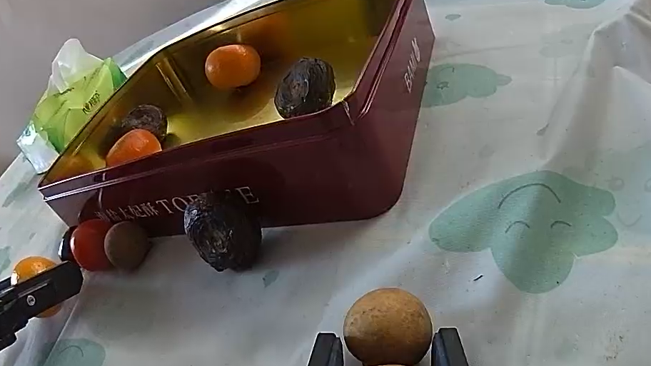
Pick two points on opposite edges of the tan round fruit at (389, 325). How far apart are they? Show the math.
Actual size ~ 2.4 cm
Endpoints: (343, 327), (432, 325)
Size in pixels = sqrt((432 - 343)**2 + (327 - 325)**2) = 89 px
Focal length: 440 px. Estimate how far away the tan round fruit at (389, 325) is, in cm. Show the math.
Depth = focal length * actual size / size in pixels = 440 * 2.4 / 89 = 11.9 cm
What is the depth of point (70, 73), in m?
0.364
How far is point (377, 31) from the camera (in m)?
0.288
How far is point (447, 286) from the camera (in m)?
0.139
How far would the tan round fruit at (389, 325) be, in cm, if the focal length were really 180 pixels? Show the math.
Depth = focal length * actual size / size in pixels = 180 * 2.4 / 89 = 4.9 cm
